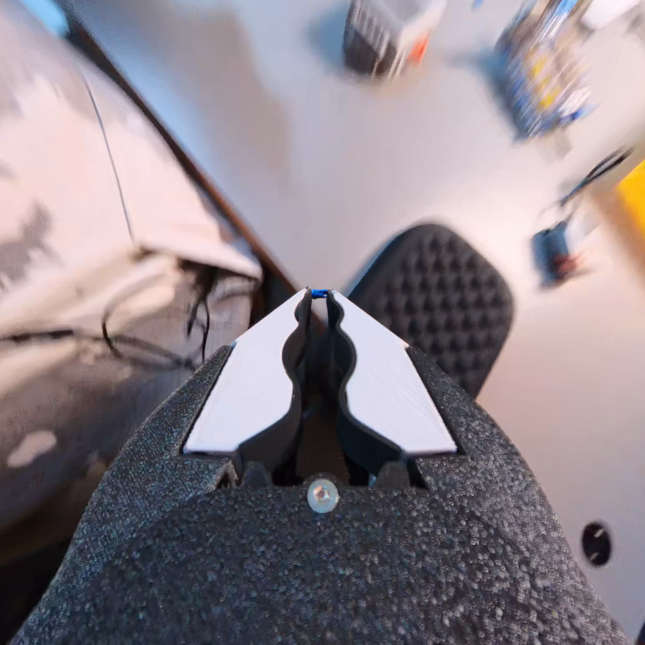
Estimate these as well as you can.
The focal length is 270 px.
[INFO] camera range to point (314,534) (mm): 47
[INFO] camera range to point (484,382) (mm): 212
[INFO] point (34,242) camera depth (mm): 114
